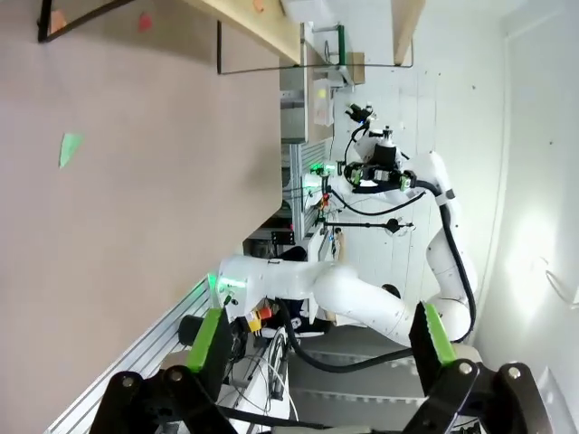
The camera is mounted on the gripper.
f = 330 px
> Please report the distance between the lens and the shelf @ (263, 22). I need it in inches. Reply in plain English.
Roughly 13.4 inches from the viewpoint.
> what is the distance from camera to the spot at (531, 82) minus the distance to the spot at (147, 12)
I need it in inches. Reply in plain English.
About 73.1 inches further away.
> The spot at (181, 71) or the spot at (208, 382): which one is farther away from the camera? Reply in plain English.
The spot at (181, 71) is further away.
